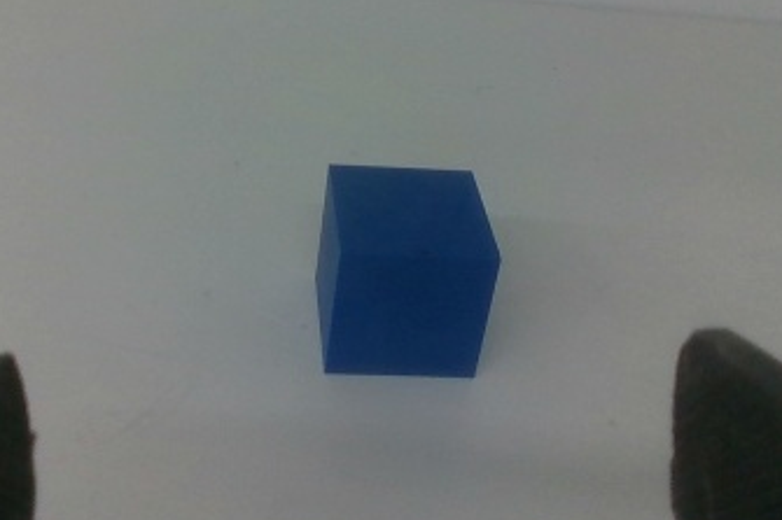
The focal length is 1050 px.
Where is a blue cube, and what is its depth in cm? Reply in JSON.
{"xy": [407, 257], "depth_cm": 31.5}
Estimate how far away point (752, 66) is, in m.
0.584
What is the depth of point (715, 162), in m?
0.489
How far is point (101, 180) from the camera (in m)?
0.433
